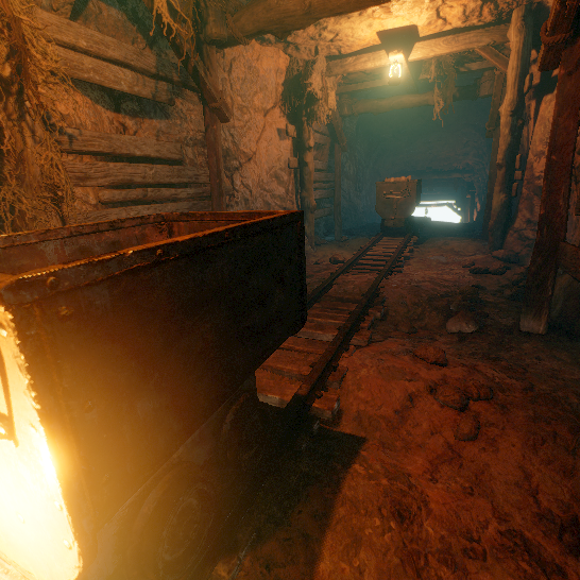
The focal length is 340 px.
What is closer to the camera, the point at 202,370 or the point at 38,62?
the point at 202,370

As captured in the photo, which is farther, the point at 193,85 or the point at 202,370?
the point at 193,85

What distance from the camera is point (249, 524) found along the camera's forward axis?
5.55ft

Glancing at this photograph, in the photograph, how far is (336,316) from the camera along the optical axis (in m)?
4.22

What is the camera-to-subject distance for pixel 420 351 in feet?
10.4

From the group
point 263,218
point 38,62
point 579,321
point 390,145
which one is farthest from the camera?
point 390,145

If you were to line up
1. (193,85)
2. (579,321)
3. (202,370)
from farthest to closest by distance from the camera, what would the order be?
(193,85) > (579,321) > (202,370)

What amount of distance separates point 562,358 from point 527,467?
1.68 m

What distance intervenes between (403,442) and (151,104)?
4.99 metres

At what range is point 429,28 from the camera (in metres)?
6.50

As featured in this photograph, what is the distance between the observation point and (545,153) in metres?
5.77

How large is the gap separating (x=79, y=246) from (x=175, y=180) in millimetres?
3206

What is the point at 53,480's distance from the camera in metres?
0.77

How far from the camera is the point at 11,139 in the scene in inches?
103

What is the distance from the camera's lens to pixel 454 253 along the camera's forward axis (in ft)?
26.8

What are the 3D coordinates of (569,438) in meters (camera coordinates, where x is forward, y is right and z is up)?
(2.28, 1.83, -0.97)

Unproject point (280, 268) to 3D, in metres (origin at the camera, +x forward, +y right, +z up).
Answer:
(1.73, -0.05, 0.11)

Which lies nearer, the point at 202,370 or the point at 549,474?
the point at 202,370

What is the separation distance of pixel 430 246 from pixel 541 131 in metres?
3.59

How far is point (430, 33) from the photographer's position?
6.73 metres

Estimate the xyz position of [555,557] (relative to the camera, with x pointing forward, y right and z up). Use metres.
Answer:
(1.67, 1.26, -1.27)

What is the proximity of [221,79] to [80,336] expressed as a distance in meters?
6.32

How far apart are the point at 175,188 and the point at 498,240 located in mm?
6181
